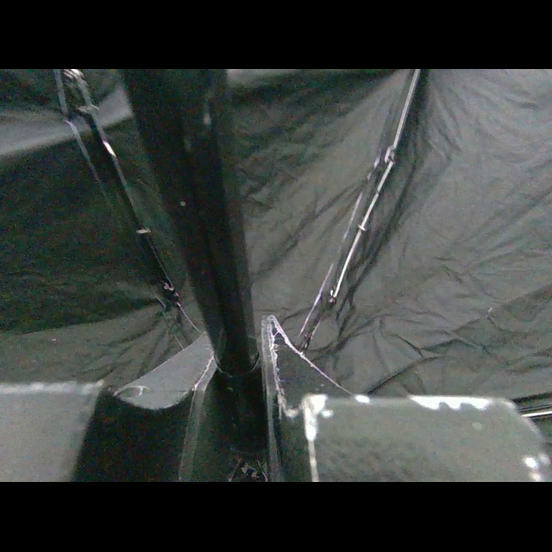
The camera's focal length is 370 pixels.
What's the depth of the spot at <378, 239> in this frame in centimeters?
~36.6 cm
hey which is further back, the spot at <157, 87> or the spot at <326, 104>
the spot at <326, 104>
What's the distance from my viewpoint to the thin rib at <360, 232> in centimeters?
~36.8 cm
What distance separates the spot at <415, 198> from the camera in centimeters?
~36.5 cm
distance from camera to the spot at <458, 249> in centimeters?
~35.1 cm
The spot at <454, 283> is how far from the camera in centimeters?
~34.7 cm
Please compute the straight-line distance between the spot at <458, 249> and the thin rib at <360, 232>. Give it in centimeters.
~9.1 cm
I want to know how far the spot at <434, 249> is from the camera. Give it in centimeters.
~35.5 cm
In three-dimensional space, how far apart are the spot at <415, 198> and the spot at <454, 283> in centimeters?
~8.8 cm
